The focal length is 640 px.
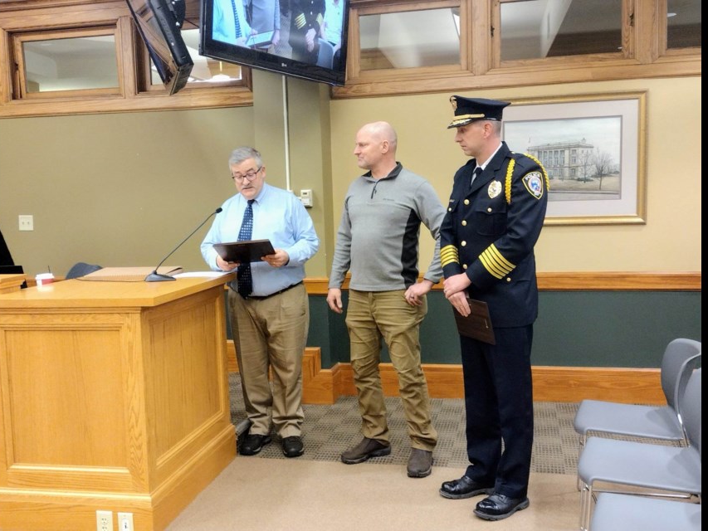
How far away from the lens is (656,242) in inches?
157

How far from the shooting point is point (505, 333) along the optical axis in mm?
2528

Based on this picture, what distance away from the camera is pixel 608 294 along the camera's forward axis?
4.05m

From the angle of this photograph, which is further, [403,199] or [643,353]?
[643,353]

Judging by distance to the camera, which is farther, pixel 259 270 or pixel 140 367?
pixel 259 270

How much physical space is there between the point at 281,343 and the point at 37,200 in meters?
2.64

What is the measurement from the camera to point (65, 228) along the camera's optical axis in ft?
15.7

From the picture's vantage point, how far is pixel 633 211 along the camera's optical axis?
157 inches

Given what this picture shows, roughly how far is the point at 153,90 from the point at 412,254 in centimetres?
262

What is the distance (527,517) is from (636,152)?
242cm

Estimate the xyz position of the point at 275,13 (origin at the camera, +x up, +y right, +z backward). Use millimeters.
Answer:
(1408, -436, -3560)

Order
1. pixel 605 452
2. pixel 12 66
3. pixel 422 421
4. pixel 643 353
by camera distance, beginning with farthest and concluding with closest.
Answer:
pixel 12 66
pixel 643 353
pixel 422 421
pixel 605 452

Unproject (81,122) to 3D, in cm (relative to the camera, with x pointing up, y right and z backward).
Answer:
(105, -200, -467)

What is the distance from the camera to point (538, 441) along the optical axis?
3.42m

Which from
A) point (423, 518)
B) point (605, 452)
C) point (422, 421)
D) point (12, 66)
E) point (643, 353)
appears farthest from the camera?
point (12, 66)

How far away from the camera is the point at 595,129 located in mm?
3970

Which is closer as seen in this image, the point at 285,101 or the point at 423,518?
the point at 423,518

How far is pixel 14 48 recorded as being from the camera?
15.7 feet

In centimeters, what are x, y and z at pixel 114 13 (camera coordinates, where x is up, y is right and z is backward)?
(181, -172, -456)

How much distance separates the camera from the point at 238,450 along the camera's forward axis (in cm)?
335

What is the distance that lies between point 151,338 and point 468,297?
129 cm

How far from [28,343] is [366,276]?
148cm

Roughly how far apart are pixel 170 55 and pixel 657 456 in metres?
3.02
